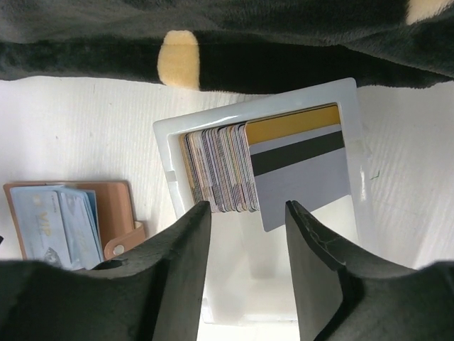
Would moving the gripper 5 in in its pointing direction leave it still before the card holder near (120,230)? Format: JSON

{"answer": false}

Quick one: is the card holder near (120,230) leftward of the tool tip? Format: JSON

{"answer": true}

